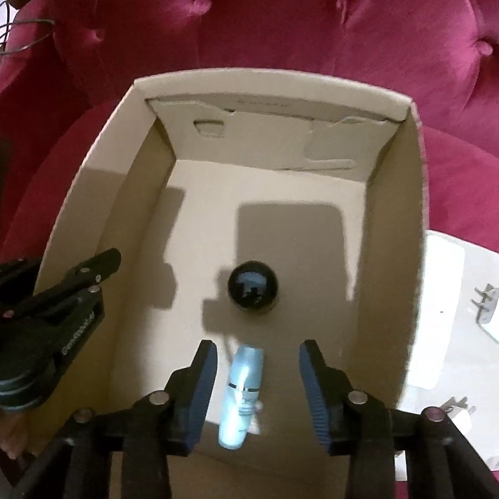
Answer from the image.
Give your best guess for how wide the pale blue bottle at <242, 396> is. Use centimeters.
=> 2.7
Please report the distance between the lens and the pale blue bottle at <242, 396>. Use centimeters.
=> 18.6
